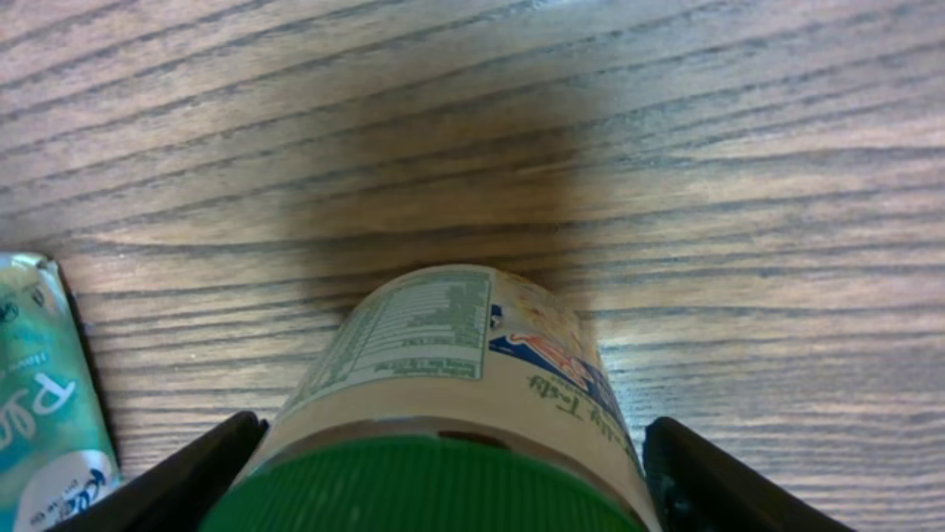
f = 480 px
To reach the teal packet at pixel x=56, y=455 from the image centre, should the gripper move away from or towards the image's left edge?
towards

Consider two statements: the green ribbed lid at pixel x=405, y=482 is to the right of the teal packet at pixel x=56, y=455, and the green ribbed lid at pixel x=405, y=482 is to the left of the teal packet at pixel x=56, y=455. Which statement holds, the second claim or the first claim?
the first claim

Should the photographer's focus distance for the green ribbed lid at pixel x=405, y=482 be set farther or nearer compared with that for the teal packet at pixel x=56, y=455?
nearer

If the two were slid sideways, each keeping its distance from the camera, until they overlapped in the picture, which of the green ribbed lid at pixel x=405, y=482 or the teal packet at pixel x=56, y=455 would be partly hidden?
the teal packet

